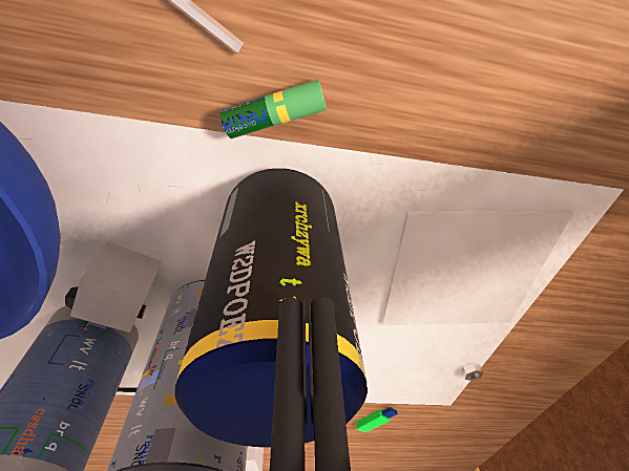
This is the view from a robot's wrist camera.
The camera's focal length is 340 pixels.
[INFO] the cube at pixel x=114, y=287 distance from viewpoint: 20 centimeters
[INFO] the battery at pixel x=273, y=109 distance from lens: 16 centimeters
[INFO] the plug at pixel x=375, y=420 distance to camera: 37 centimeters
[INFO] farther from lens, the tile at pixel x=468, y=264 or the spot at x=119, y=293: the tile at pixel x=468, y=264
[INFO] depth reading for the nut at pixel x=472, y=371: 32 centimeters
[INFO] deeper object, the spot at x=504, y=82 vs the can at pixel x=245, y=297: the spot at x=504, y=82
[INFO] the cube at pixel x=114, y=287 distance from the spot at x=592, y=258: 32 centimeters
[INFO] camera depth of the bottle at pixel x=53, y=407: 19 centimeters
